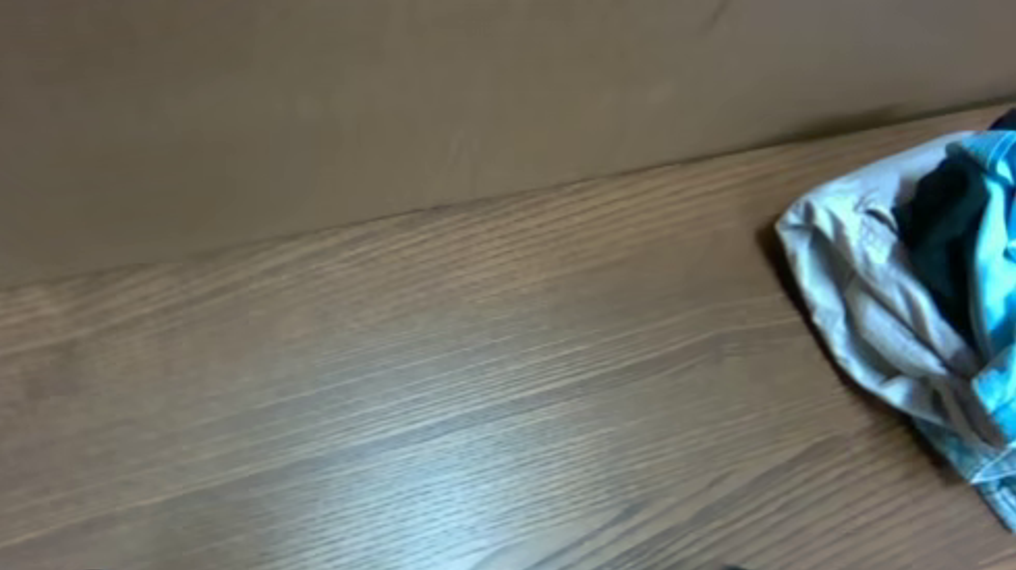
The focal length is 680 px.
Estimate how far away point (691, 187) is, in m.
0.571
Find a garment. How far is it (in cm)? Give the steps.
Position in the image: (896, 347)
Edges: (867, 169), (973, 483)
Size in the image = sqrt((973 - 867)**2 + (483 - 169)**2) = 331 px
True size ~ 24.7 cm
Distance from the camera = focal length * true size / size in the image = 680 * 24.7 / 331 = 50.7 cm
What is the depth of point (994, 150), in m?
0.436
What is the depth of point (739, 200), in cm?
57.5
